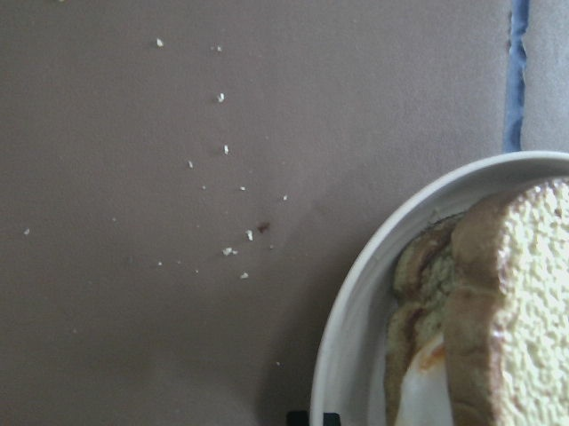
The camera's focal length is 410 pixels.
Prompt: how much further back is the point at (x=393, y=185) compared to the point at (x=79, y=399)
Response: The point at (x=393, y=185) is 26 mm farther back.

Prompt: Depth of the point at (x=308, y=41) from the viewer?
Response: The depth is 159 mm.

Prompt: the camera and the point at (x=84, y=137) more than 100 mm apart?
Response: Yes

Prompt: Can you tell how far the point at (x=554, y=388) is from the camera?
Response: I'd say 118 mm.

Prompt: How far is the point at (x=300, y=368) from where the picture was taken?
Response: Looks like 161 mm.

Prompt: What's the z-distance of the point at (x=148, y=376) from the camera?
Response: That's 148 mm.

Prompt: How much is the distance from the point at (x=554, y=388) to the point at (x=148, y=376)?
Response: Approximately 130 mm.

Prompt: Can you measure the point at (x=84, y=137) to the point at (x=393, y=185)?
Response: It's about 117 mm.

